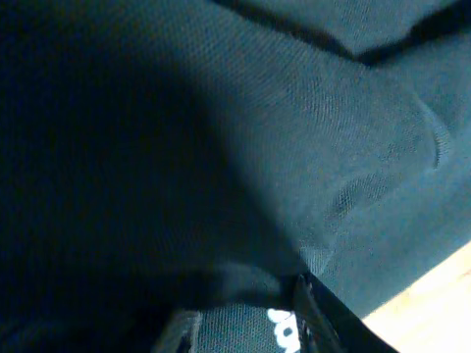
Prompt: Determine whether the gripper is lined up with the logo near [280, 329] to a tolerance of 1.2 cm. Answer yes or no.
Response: no

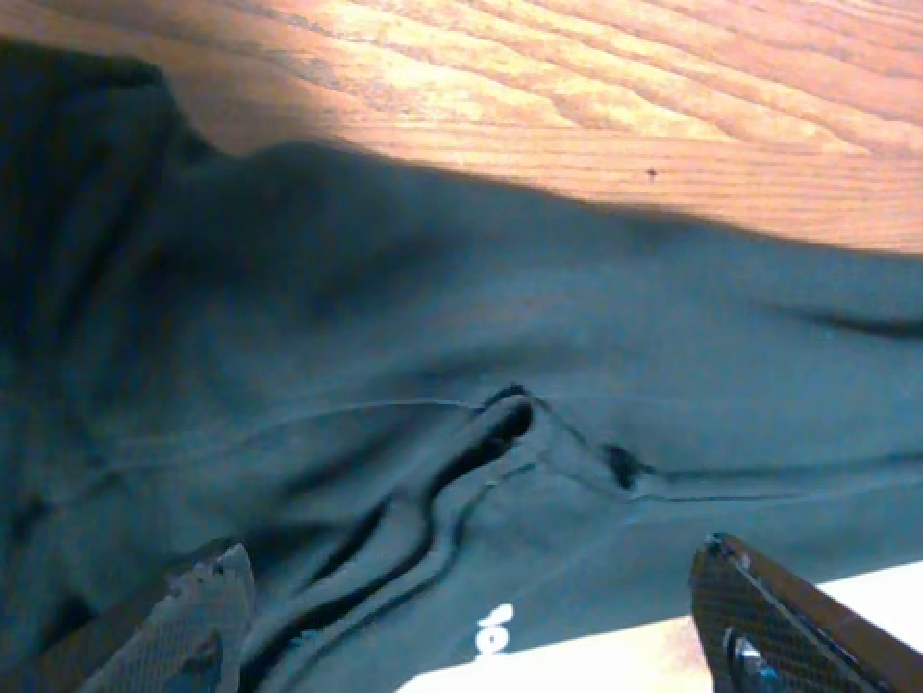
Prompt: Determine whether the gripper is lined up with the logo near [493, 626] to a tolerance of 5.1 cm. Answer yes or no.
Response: no

